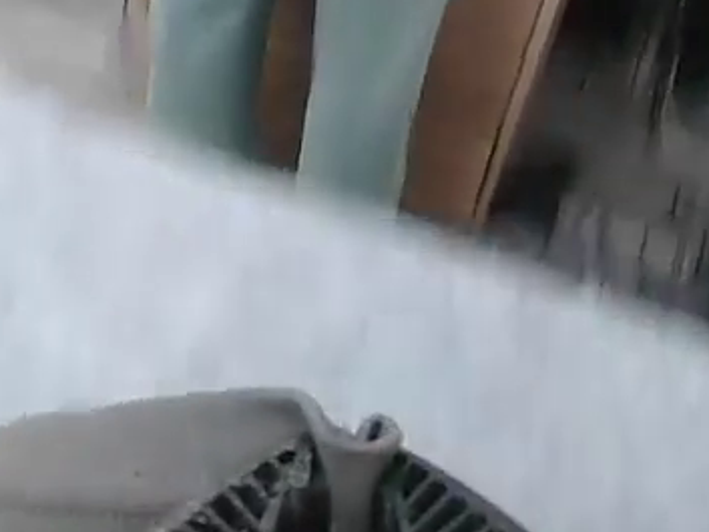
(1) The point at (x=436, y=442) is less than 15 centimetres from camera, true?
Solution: Nope
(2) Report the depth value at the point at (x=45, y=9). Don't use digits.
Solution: One hundred forty-nine centimetres
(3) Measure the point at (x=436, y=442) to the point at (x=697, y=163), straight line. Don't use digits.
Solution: One hundred nineteen centimetres
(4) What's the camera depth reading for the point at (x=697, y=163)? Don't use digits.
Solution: One hundred thirty-eight centimetres
